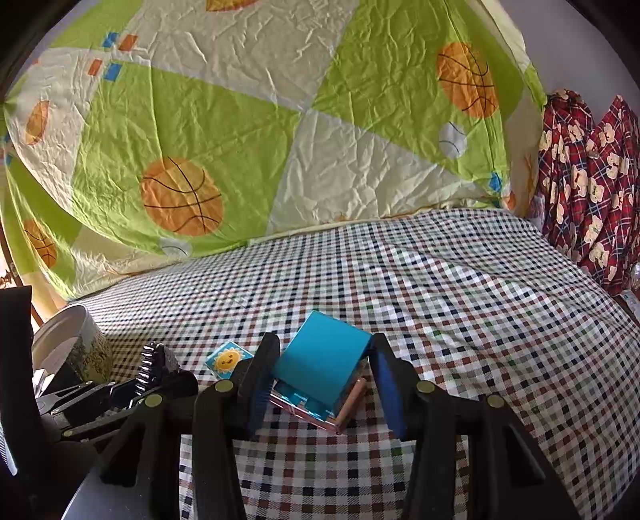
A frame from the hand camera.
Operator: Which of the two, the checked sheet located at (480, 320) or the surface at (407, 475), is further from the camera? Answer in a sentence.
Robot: Between the surface at (407, 475) and the checked sheet located at (480, 320), the one that lies farther from the camera is the checked sheet located at (480, 320).
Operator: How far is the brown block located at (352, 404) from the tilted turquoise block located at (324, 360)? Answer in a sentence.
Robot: Measured in 3D, the distance from the brown block located at (352, 404) to the tilted turquoise block located at (324, 360) is 67 mm.
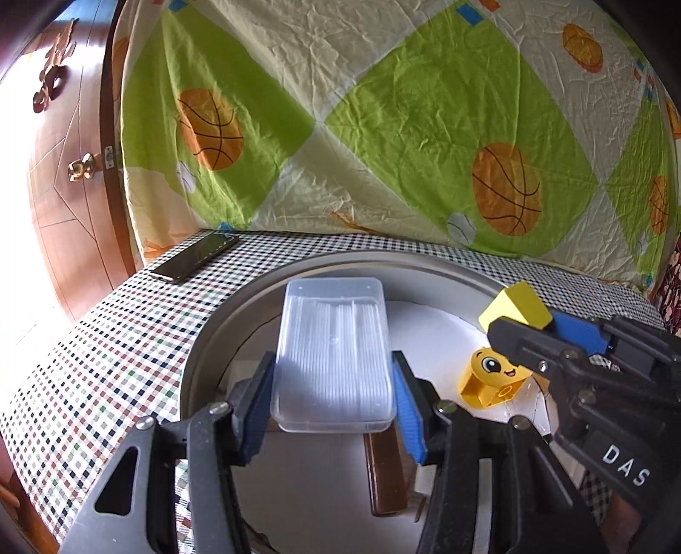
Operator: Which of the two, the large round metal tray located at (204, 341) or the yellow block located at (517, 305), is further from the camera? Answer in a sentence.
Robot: Between the yellow block located at (517, 305) and the large round metal tray located at (204, 341), the one that lies farther from the camera is the large round metal tray.
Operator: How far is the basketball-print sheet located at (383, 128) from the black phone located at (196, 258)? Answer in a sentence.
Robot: Measured in 3D, the distance from the basketball-print sheet located at (383, 128) to the black phone located at (196, 258) is 346 mm.
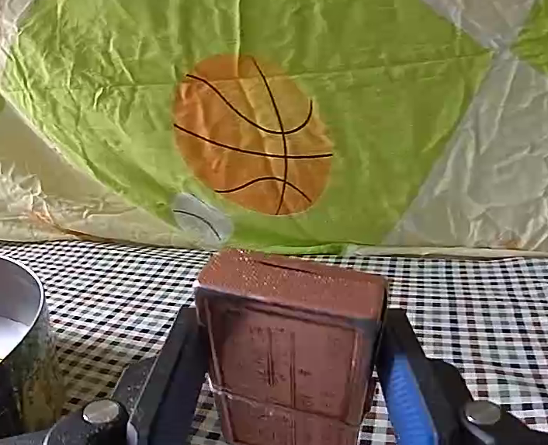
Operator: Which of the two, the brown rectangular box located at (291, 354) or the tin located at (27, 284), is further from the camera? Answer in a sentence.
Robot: Between the tin located at (27, 284) and the brown rectangular box located at (291, 354), the one that lies farther from the camera is the tin.
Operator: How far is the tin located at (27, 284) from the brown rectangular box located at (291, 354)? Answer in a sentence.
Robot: Measured in 3D, the distance from the tin located at (27, 284) to the brown rectangular box located at (291, 354) is 271 mm.
